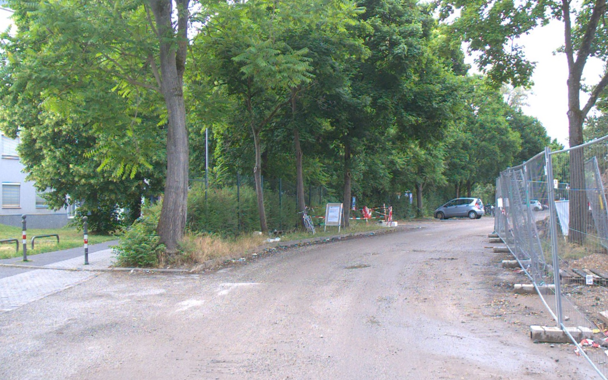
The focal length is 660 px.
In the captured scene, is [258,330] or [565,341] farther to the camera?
[258,330]

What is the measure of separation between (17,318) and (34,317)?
21cm

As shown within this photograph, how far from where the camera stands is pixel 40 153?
3000 cm

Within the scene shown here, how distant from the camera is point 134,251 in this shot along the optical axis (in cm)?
1414

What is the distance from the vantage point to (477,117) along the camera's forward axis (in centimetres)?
6313

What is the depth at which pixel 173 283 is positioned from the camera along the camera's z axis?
12276 millimetres

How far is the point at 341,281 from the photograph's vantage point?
40.3 ft

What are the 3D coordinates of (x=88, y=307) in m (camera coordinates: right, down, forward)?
(-3.13, 1.62, 9.65)

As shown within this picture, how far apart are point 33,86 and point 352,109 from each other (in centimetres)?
1270

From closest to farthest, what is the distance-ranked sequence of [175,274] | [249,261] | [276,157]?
[175,274] → [249,261] → [276,157]

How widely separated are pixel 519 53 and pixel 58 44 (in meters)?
12.1

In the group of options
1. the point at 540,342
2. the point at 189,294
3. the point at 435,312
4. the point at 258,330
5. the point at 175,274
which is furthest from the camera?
the point at 175,274

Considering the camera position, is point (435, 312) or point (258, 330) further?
point (435, 312)

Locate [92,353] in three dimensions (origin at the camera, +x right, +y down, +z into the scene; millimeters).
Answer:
(-2113, 1562, 6640)

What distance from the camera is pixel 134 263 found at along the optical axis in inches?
555

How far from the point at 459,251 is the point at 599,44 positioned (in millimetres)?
7060

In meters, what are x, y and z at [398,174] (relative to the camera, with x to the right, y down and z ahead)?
(6.41, -1.01, 44.77)

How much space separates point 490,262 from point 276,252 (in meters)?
6.05

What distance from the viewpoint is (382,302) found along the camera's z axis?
389 inches

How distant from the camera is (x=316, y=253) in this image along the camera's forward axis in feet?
59.1

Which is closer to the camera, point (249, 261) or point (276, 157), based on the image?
point (249, 261)

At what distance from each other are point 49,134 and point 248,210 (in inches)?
459

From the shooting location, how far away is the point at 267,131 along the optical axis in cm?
2532
